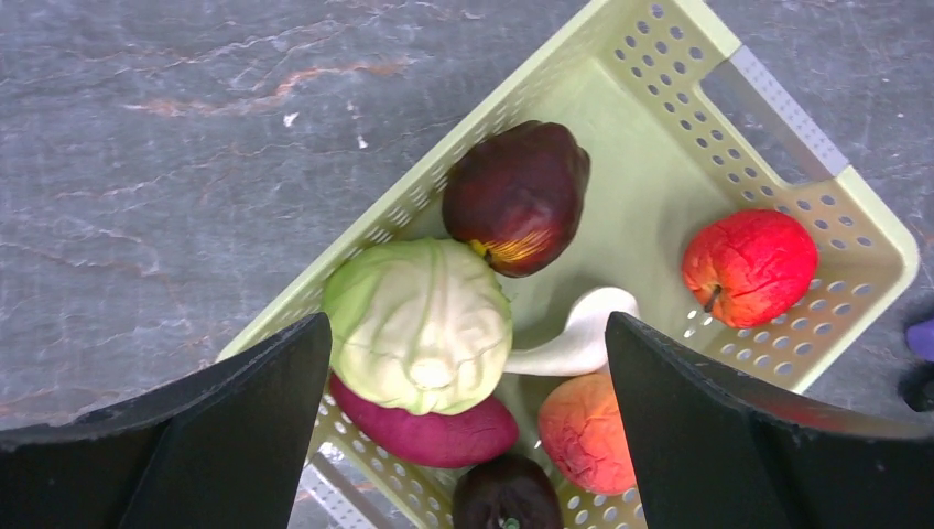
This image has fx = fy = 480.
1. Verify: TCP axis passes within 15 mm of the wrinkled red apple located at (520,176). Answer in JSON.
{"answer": false}
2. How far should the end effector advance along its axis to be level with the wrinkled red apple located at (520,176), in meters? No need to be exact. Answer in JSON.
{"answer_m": 0.10}
